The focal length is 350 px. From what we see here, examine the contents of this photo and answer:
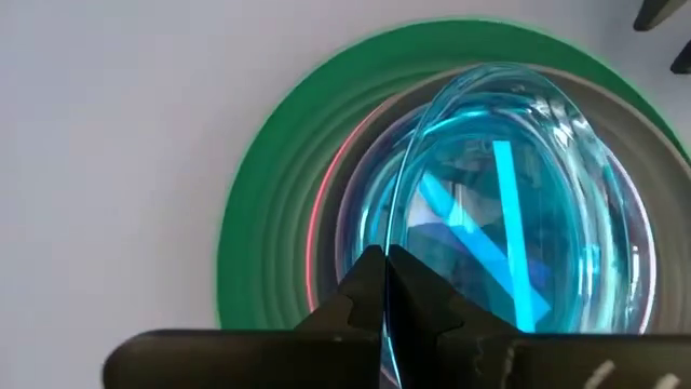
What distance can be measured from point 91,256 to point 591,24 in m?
0.335

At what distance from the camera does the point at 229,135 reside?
0.200m

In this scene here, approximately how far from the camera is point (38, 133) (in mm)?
191

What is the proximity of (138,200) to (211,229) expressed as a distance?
0.043 m

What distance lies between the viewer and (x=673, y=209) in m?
0.177

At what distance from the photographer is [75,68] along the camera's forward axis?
0.647 feet

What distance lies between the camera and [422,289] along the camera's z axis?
74 millimetres

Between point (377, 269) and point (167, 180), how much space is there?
0.156 metres

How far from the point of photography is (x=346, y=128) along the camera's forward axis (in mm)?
173

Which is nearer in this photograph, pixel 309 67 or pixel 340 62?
pixel 340 62

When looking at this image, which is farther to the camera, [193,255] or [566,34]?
[566,34]

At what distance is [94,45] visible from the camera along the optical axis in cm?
20.0

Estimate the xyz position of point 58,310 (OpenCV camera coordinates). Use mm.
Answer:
(-152, 59, 181)

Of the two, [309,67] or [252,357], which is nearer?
[252,357]

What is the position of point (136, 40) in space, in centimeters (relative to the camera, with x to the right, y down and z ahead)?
(-12.4, -9.2, 20.2)

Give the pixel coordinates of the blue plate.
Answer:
(507, 216)

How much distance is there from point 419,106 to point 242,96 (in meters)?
0.104

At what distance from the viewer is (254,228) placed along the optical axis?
0.164m
